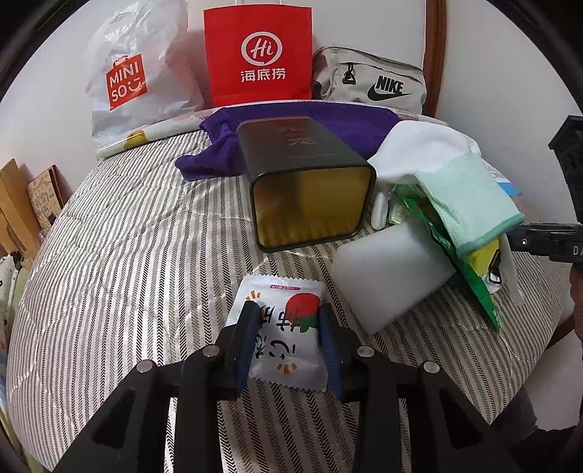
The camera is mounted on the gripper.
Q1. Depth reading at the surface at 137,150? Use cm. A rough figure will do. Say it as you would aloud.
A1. thirty-three centimetres

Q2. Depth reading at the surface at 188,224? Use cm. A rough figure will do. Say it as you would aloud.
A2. eighteen centimetres

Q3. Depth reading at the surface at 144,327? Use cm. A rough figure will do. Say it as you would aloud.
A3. twelve centimetres

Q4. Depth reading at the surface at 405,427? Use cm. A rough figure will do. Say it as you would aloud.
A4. eight centimetres

